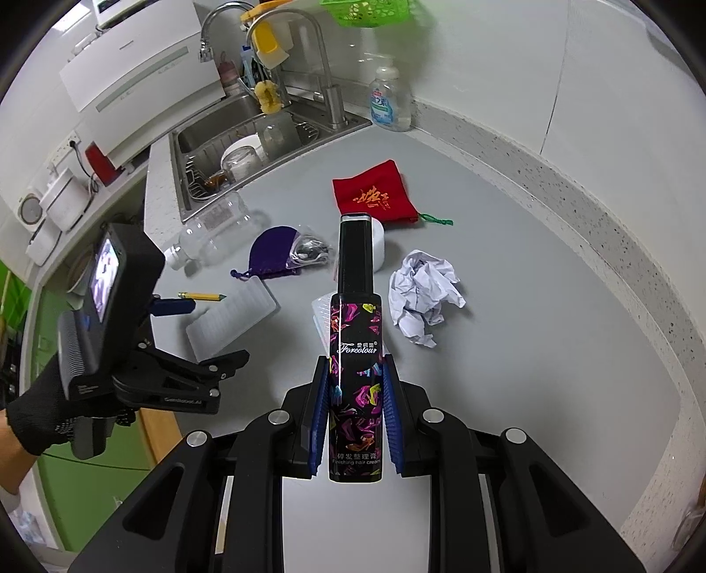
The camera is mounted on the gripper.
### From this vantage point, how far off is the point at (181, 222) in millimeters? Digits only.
382

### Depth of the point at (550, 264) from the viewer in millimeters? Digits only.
259

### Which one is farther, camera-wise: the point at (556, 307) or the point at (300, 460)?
point at (556, 307)

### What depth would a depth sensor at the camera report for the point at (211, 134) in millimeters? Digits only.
796

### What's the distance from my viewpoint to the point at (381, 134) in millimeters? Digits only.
425

